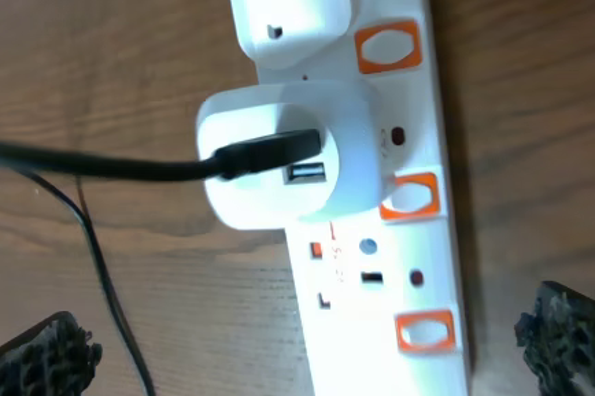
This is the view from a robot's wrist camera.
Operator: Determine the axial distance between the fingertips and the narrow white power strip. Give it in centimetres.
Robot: 7.0 cm in the pointing direction.
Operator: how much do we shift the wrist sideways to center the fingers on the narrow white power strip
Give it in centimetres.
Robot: Close to 3.2 cm to the right.
